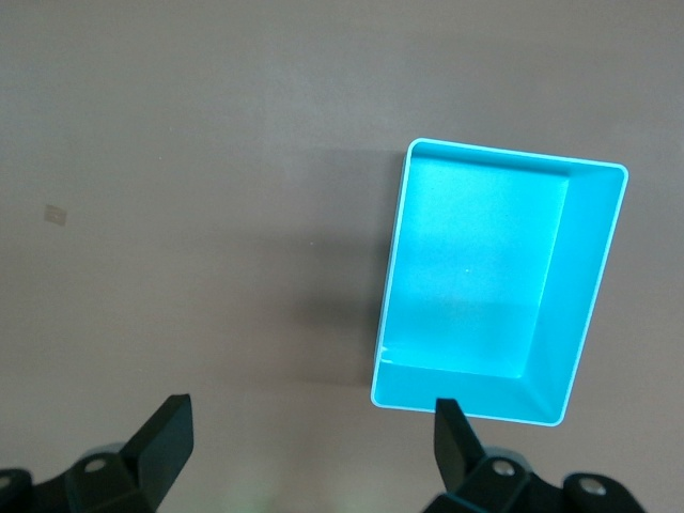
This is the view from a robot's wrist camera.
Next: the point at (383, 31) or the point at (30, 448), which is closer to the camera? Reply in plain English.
Of the point at (383, 31) and the point at (30, 448), the camera is closer to the point at (383, 31).

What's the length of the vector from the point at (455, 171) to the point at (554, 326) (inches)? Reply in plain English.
The real-world distance between the point at (455, 171) and the point at (554, 326) is approximately 9.4 in.

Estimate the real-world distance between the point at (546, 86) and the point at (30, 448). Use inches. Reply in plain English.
The point at (546, 86) and the point at (30, 448) are 35.9 in apart.

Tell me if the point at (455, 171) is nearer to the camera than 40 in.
Yes.

